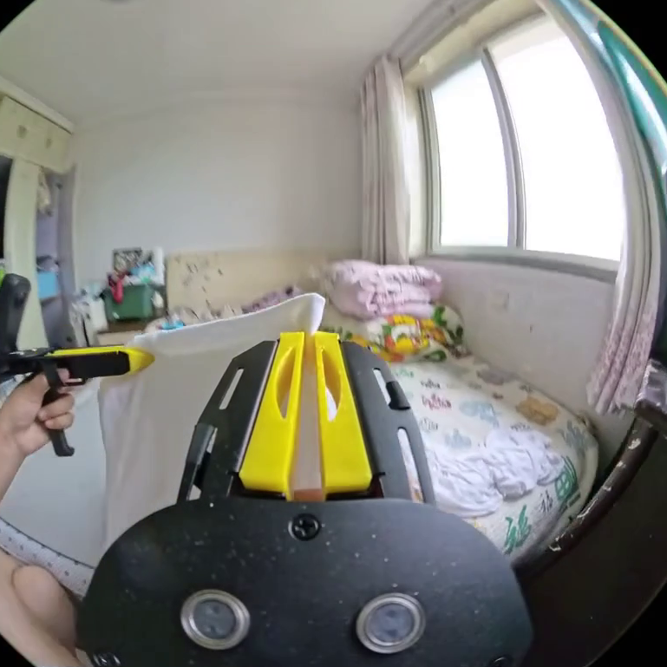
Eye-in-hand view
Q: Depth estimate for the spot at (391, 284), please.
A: Approximately 128 centimeters.
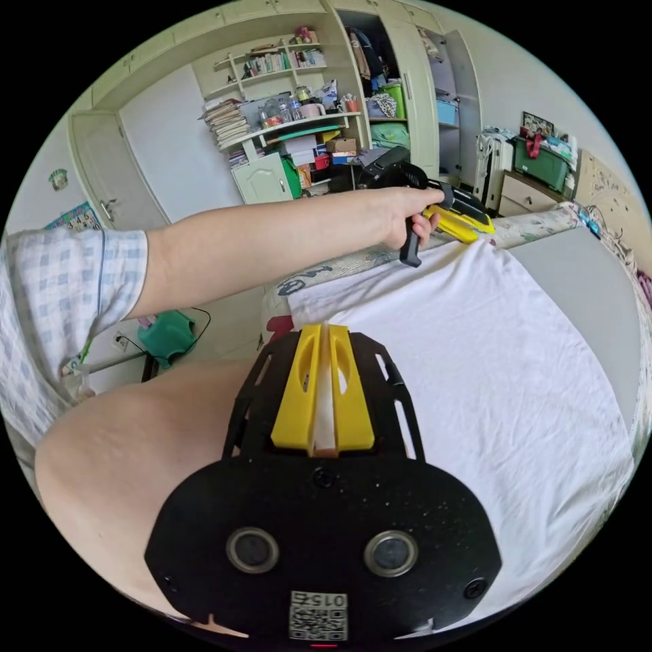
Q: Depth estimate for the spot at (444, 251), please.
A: Approximately 26 centimeters.
